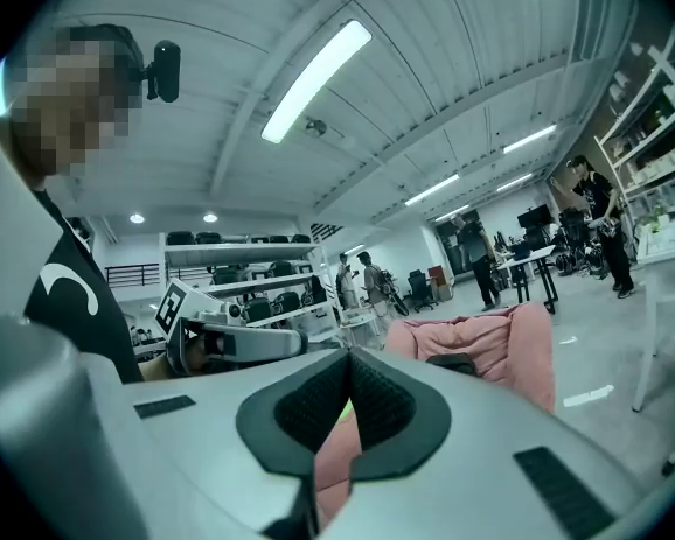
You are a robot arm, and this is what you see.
greater camera distance (the seat at pixel (494, 344), the point at (272, 181)) = the point at (272, 181)
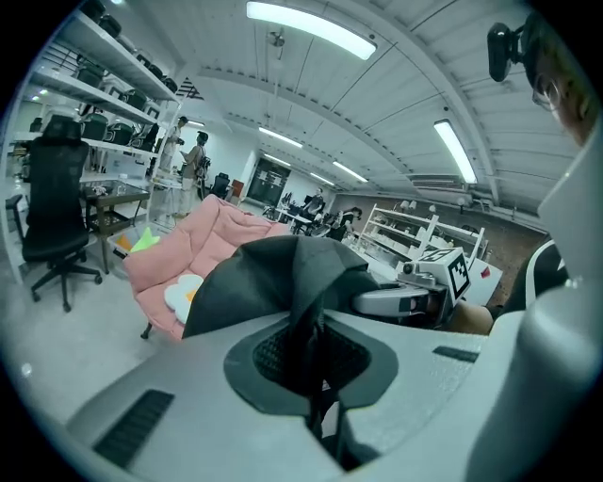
greater camera distance (the point at (356, 115), the point at (215, 128)) = the point at (215, 128)
